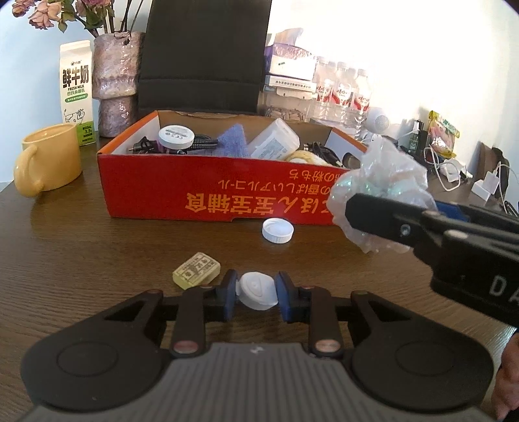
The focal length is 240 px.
<question>check: width of the white round bottle cap near (277, 230) < 10 mm?</question>
<answer>No</answer>
<question>Identify the one closer to the camera: the dark wooden bench near (81, 247) or the small white rounded plastic lid near (256, 290).</question>
<answer>small white rounded plastic lid</answer>
<question>Give me the direct distance from the white round bottle cap near (277, 230) to the red cardboard box near (208, 192). Answer in mm. Digits only.</question>
<answer>75</answer>
<question>dist the small yellow wrapped block near (196, 274) to the dark wooden bench near (81, 247), in mm? Digits only.</question>
<answer>122</answer>
